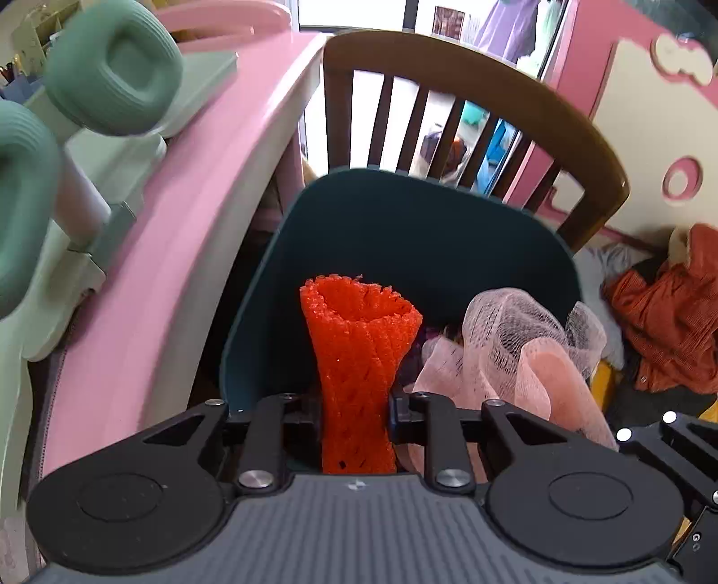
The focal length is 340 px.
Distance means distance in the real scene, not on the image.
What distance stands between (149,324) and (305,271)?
0.448 ft

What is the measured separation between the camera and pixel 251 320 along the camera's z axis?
193 mm

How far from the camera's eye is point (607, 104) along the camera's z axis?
33.8 centimetres

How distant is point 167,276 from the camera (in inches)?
7.77

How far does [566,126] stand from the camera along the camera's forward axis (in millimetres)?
290

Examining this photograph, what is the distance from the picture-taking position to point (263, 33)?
1.264ft

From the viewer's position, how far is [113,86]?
101 mm

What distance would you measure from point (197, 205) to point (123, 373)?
13.1 cm

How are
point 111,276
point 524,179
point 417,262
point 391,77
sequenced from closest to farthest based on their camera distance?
point 111,276 < point 417,262 < point 391,77 < point 524,179

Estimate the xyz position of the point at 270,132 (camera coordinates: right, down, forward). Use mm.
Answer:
(-83, -165, 299)

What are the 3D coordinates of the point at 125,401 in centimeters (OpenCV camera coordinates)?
(-13.5, 6.1, 16.0)

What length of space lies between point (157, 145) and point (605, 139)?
0.427 m

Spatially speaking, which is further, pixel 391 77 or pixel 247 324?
pixel 391 77

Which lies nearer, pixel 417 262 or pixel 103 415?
pixel 103 415

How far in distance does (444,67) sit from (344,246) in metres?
0.285

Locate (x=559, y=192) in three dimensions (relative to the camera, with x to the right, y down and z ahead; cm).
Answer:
(36.7, -19.1, 49.8)

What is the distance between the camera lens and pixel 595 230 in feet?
1.051

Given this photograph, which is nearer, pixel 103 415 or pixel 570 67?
pixel 103 415

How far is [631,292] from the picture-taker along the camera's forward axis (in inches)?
17.23

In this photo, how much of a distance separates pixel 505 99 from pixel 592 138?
11.9 centimetres

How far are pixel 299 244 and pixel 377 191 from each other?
74mm

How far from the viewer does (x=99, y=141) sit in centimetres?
19.6

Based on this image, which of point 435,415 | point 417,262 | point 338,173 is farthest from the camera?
point 417,262
